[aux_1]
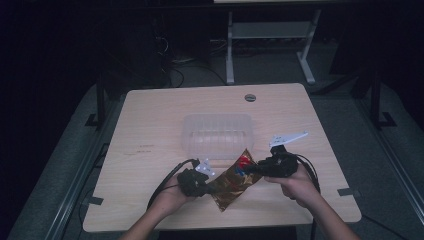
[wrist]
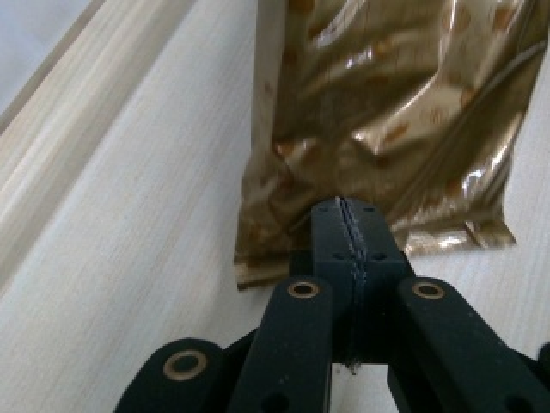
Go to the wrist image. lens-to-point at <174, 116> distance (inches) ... 6
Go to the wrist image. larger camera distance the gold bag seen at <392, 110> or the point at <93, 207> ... point at <93, 207>
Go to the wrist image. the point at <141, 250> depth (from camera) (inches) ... 5
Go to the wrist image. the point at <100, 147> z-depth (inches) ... 5
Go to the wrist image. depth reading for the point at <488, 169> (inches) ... 4
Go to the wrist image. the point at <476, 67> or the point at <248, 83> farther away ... point at <248, 83>
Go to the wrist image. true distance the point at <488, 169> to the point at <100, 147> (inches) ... 5
